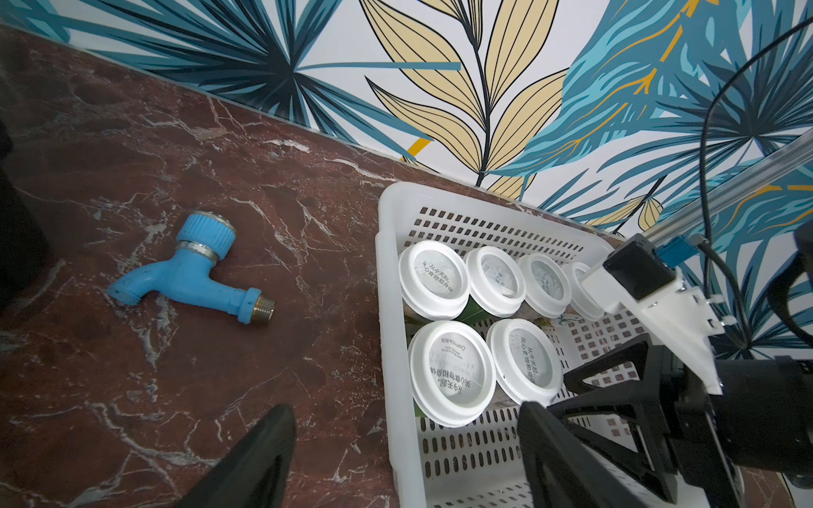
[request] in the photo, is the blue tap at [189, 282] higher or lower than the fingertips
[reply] higher
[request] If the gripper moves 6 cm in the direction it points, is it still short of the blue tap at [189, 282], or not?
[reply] yes
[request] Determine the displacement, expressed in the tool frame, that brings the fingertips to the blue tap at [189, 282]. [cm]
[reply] 16.8 cm to the left, then 3.1 cm down, then 12.5 cm forward
